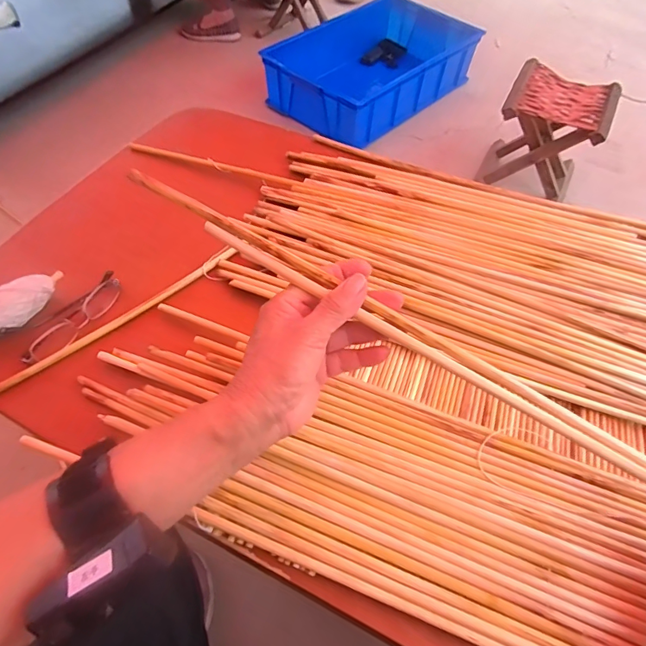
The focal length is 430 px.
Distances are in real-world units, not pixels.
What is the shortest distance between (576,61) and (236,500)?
2.07m

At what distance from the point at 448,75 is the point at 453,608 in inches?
62.53

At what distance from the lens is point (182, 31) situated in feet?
5.64

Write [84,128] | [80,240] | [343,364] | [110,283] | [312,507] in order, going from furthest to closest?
[84,128]
[80,240]
[110,283]
[312,507]
[343,364]

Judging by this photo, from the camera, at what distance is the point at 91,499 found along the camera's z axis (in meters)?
0.25

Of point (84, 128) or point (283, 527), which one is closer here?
point (283, 527)

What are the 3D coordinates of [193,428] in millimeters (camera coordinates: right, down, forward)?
(-81, 66, 271)

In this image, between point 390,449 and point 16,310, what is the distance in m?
0.42

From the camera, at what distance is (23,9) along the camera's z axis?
1.59 metres

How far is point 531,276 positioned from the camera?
1.752 ft

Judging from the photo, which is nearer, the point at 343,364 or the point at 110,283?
the point at 343,364

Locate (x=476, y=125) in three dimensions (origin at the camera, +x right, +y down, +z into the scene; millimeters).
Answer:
(502, -646, 1413)

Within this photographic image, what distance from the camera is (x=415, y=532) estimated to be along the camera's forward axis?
0.37m

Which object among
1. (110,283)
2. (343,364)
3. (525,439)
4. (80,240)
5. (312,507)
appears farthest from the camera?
(80,240)

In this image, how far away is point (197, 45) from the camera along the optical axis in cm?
170.7

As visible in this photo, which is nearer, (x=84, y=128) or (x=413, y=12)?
(x=84, y=128)

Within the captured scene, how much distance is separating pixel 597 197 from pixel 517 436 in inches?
43.78

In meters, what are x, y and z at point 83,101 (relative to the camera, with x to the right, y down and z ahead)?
(-0.761, -0.704, 1.374)

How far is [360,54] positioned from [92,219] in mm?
1448

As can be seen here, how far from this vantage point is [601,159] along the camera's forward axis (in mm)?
1306

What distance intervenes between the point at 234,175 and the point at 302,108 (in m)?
0.83

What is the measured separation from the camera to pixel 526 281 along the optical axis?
527 mm

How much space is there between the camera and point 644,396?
436mm
